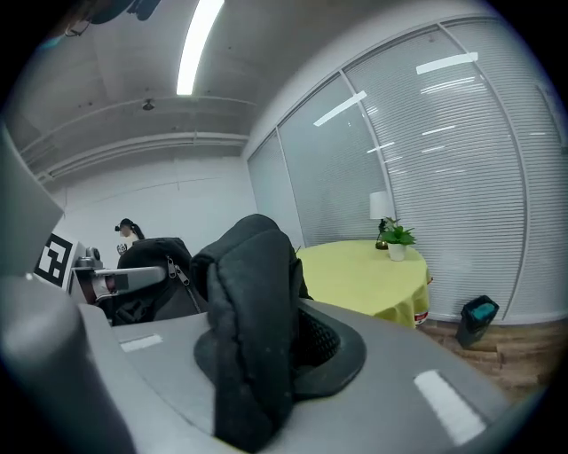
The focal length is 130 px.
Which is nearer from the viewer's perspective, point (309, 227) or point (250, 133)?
point (309, 227)

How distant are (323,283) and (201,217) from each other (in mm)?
2391

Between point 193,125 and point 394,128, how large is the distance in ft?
10.16

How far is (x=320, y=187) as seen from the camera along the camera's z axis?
140.1cm

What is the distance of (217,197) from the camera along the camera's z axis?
7.869 feet

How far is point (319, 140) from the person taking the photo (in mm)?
1256

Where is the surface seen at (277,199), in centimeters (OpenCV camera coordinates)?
(-11.1, -43.0, 205.1)

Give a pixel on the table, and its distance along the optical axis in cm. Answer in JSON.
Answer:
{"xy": [365, 274], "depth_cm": 57.1}

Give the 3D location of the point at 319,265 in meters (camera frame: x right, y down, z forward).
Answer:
(0.230, 0.247, 0.836)

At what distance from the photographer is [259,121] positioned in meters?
1.95

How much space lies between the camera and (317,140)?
4.192 ft

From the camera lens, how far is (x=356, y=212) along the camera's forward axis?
3.796ft

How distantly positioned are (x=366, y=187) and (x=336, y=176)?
31.6 cm

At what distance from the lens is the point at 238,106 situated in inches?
79.79

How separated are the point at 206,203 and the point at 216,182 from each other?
47.2 cm

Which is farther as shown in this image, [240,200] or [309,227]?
[240,200]

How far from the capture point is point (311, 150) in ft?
4.49

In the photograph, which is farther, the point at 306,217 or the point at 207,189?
the point at 207,189
